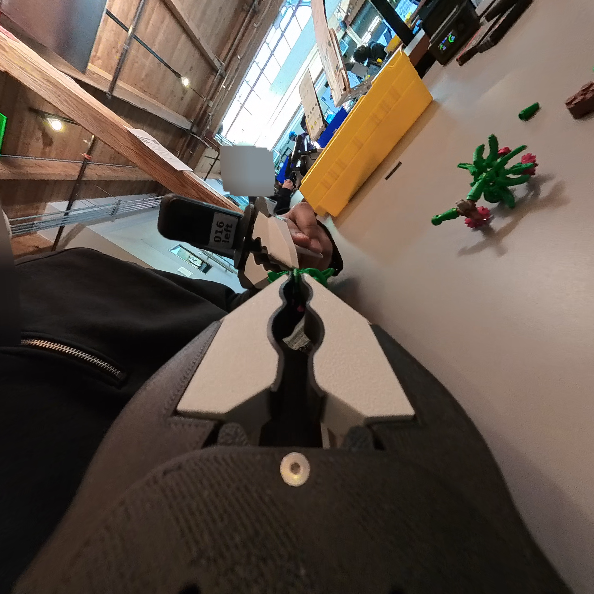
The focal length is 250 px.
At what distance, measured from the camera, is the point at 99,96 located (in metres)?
3.20

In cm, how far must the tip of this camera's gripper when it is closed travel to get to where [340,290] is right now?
16.3

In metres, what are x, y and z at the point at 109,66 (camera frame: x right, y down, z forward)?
(-2.366, -2.909, 3.147)

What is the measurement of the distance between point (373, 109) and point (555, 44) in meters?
0.27

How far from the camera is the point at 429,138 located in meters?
0.35

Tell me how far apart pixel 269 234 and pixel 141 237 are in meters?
5.23

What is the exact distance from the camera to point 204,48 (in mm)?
4072

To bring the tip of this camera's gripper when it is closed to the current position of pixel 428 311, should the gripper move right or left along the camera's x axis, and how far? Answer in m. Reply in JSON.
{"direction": "right", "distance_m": 0.088}

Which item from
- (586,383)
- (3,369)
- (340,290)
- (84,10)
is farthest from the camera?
(84,10)

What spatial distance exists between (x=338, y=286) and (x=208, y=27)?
20.823ft

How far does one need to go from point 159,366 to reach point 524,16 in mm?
627

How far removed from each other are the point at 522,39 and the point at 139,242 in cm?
508.4

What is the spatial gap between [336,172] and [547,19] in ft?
1.00

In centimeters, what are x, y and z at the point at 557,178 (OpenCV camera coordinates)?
(15.1, -6.9, 14.4)

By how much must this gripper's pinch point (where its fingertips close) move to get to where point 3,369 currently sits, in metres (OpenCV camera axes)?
(-0.230, 0.071, 0.042)

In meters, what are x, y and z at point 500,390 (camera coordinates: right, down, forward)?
(0.087, 0.040, 0.107)

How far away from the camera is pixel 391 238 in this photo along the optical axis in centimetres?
27.3

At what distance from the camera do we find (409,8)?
3.85 metres

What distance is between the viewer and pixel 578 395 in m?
0.09

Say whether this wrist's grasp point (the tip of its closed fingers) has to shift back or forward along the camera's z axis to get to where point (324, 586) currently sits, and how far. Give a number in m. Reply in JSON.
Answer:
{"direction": "back", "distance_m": 0.116}

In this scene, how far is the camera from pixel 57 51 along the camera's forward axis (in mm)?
1691

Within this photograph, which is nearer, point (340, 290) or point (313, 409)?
point (313, 409)

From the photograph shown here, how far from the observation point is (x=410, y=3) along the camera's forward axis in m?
3.85

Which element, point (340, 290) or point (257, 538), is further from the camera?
point (340, 290)

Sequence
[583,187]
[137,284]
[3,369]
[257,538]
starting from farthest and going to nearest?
[137,284] > [3,369] > [583,187] > [257,538]

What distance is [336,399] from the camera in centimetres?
6.8

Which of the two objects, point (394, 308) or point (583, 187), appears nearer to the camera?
point (583, 187)
